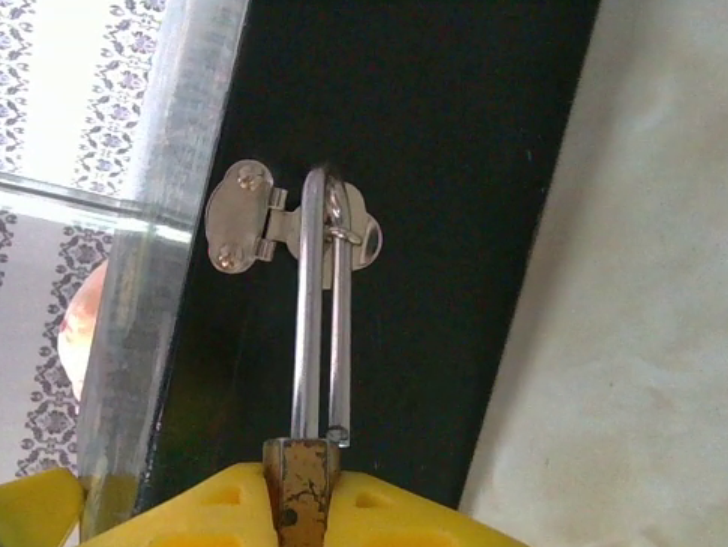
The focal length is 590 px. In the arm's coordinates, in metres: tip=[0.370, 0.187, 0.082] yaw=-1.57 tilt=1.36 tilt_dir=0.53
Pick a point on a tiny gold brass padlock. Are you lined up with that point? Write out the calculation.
Tiny gold brass padlock: at (302, 475)
Where the gripper would land if lowered vertically: (610, 525)
Gap right in the picture ≈ 0.012 m, after correcting for the viewing angle (in raw pixels, the point is left of the landing spot)
Gap up in the picture ≈ 0.001 m
Picture right, in the arm's axes = (cos(yaw), sin(yaw)) = (cos(-1.57), sin(-1.57)) = (0.001, -1.000)
Picture up, in the arm's axes = (-sin(yaw), cos(yaw)) = (1.000, 0.001)
Move = gap right · picture right + gap up · picture up = 0.012 · (0.001, -1.000) + 0.001 · (1.000, 0.001) = (0.001, -0.012) m
Goal = tip + move = (0.370, 0.187) + (0.001, -0.012) = (0.371, 0.175) m
Distance to move = √(0.001² + (-0.012)²) = 0.012 m
Lined up (within 0.02 m)? 0.012 < 0.02, so yes
